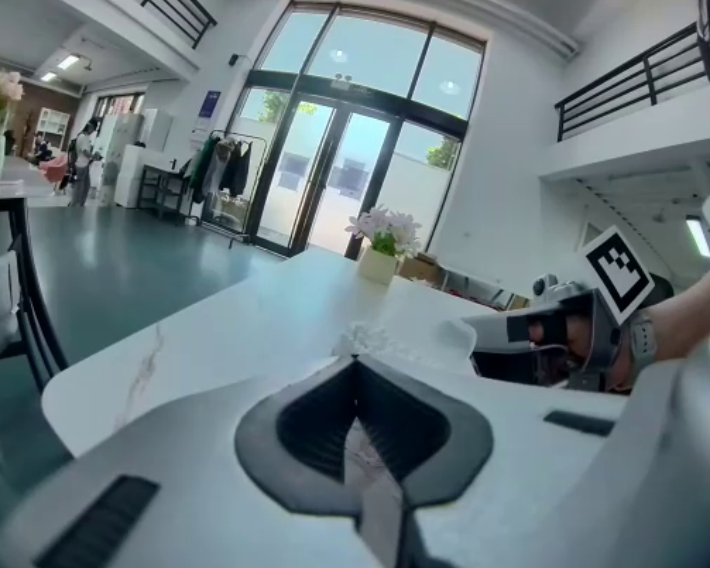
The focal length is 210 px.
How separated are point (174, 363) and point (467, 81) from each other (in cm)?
410.1

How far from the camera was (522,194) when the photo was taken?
7.644ft

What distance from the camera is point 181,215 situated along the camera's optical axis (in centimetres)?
265.6

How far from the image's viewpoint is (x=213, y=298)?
23.3 cm

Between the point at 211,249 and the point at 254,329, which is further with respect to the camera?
the point at 211,249

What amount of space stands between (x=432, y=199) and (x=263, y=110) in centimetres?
294.7

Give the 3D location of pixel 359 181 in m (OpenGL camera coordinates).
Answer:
(0.063, 1.404, -2.719)

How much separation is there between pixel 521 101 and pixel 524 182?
1.287m

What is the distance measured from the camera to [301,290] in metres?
0.356

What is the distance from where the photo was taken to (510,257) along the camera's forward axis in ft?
8.452

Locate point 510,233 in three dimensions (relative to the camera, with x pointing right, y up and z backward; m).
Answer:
(2.120, 0.620, -2.493)

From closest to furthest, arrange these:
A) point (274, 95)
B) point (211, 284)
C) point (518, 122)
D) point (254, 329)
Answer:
point (254, 329)
point (211, 284)
point (518, 122)
point (274, 95)

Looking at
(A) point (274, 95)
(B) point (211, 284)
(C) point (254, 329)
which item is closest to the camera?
(C) point (254, 329)

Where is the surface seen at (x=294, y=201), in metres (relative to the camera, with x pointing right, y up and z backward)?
(-0.872, 1.167, -2.827)

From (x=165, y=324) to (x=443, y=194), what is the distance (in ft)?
10.389

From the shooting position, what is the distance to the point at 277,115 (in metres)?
2.495

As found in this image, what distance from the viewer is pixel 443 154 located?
254.3 cm

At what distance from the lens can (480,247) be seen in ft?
8.486

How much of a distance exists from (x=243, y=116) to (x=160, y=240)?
91.54 inches

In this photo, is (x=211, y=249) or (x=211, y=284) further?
(x=211, y=249)

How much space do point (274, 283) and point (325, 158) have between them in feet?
9.507

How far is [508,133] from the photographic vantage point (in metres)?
2.123
